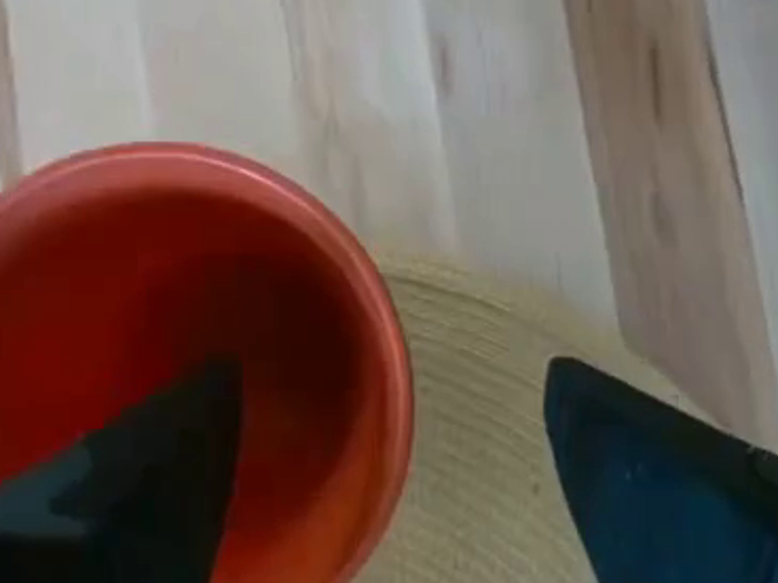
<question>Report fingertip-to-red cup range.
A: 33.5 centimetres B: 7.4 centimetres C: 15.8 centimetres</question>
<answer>B</answer>
